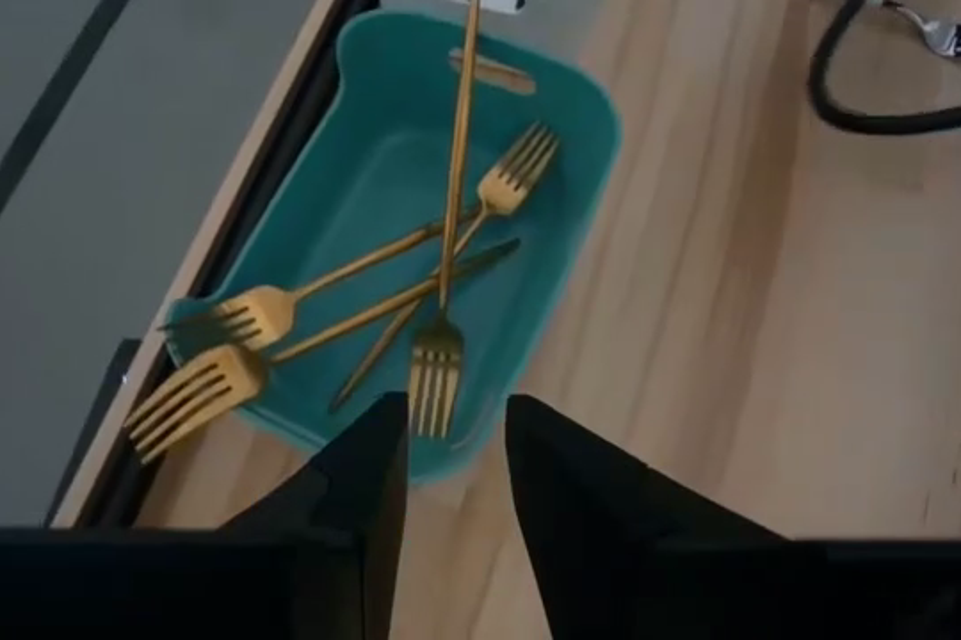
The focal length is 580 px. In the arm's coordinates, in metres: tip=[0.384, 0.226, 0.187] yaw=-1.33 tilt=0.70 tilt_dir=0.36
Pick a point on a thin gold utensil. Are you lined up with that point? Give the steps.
Thin gold utensil: at (436, 349)
Spot straight below the gripper: (474, 493)
Gap right in the picture ≈ -0.017 m
Gap up in the picture ≈ 0.073 m
Picture right, in the arm's axes = (cos(yaw), sin(yaw)) = (cos(-1.33), sin(-1.33)) = (0.238, -0.971)
Picture up, in the arm's axes = (-sin(yaw), cos(yaw)) = (0.971, 0.238)
Move = gap right × picture right + gap up × picture up = -0.017 × (0.238, -0.971) + 0.073 × (0.971, 0.238) = (0.067, 0.034) m
New position = tip + move = (0.384, 0.226) + (0.067, 0.034) = (0.451, 0.260) m
Distance to move = √(0.067² + 0.034²) = 0.075 m
Lined up (within 0.02 m)? 0.075 ≥ 0.02, so no
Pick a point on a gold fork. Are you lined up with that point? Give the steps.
Gold fork: at (511, 178)
Spot straight below the gripper: (474, 493)
Gap right in the picture ≈ 0.025 m
Gap up in the picture ≈ 0.158 m
Picture right, in the arm's axes = (cos(yaw), sin(yaw)) = (cos(-1.33), sin(-1.33)) = (0.238, -0.971)
Picture up, in the arm's axes = (-sin(yaw), cos(yaw)) = (0.971, 0.238)
Move = gap right × picture right + gap up × picture up = 0.025 × (0.238, -0.971) + 0.158 × (0.971, 0.238) = (0.159, 0.013) m
New position = tip + move = (0.384, 0.226) + (0.159, 0.013) = (0.543, 0.239) m
Distance to move = √(0.159² + 0.013²) = 0.160 m
Lined up (within 0.02 m)? 0.160 ≥ 0.02, so no
